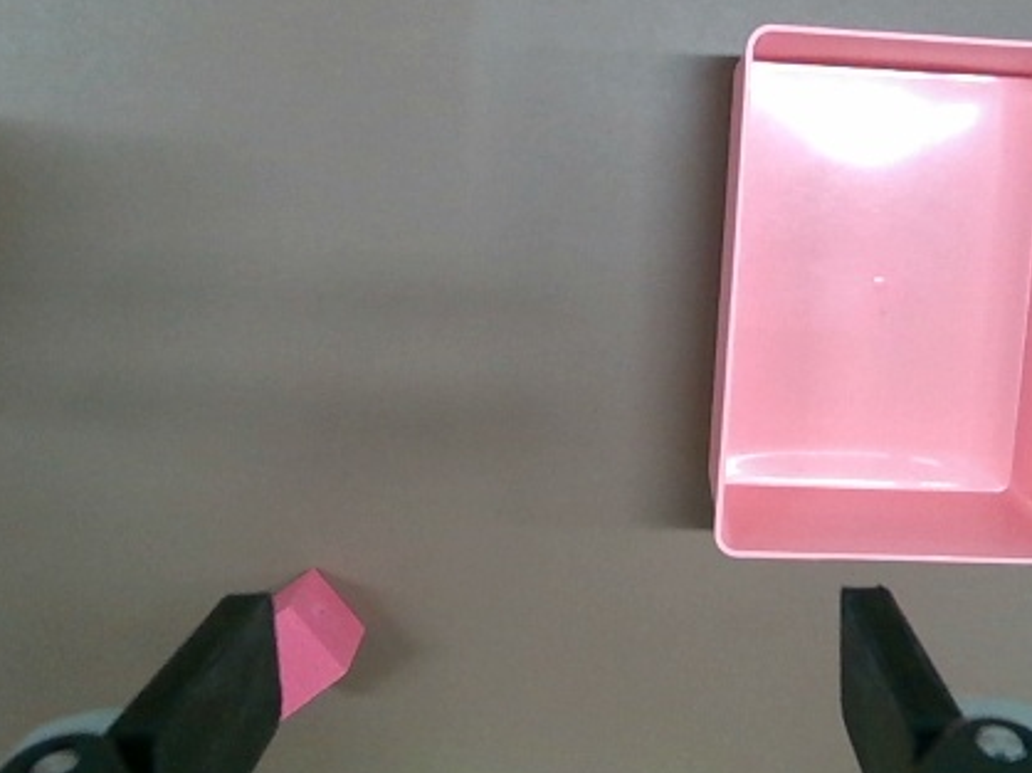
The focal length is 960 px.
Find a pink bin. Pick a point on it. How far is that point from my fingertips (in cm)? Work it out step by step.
Where the fingertips would meet: pixel (560, 603), depth ≈ 16.4 cm
Pink bin: pixel (932, 188), depth ≈ 66.6 cm
Forward = object depth - fingertip depth = 66.6 - 16.4 = 50.2 cm
Right of the fingertips ≈ 22.6 cm
Down from the fingertips ≈ -10.6 cm
Total distance = √(forward² + right² + down²) = √(50.2² + 22.6² + (-10.6)²) = 56.1 cm
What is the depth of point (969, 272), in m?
0.675
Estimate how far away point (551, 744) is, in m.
0.704
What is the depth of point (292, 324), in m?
0.661
